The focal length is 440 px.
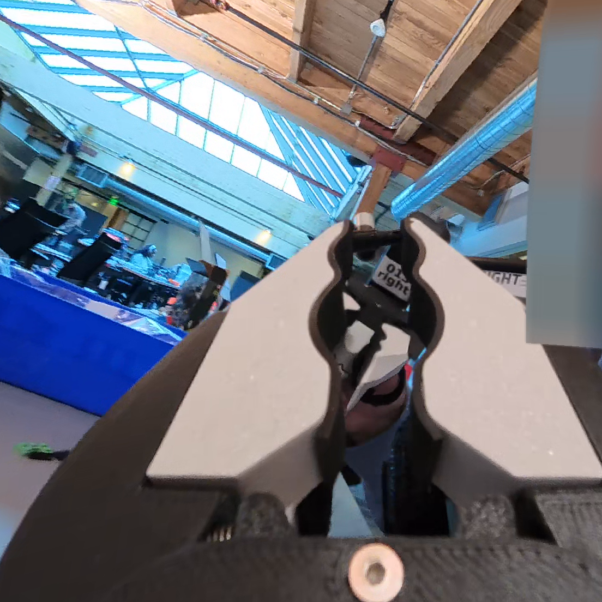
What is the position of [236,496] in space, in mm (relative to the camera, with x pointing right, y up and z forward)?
(-7, -27, 67)

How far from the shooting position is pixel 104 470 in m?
0.07

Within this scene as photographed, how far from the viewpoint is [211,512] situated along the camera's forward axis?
0.212 feet

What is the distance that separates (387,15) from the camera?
3133mm

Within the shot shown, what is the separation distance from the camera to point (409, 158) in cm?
446.4

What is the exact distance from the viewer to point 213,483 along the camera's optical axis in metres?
0.07

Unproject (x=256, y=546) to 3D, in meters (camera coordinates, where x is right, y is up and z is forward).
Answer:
(-0.004, -0.028, 0.055)

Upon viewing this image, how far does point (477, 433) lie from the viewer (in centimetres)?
6.6

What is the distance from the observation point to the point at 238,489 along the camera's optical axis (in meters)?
0.07

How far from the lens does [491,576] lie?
0.158 ft

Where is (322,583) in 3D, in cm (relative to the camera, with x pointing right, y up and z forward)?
(0.4, -3.1, 5.1)

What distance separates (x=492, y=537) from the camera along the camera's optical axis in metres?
0.05
